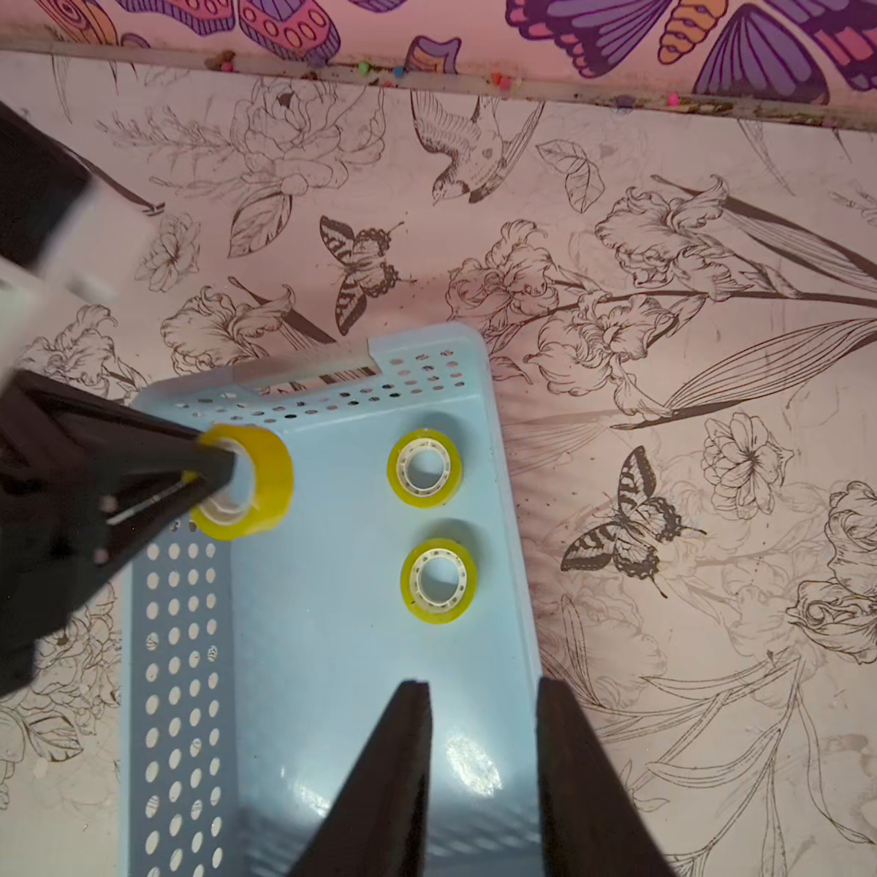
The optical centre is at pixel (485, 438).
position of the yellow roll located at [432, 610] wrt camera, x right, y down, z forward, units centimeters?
(-3.0, 10.3, 30.6)
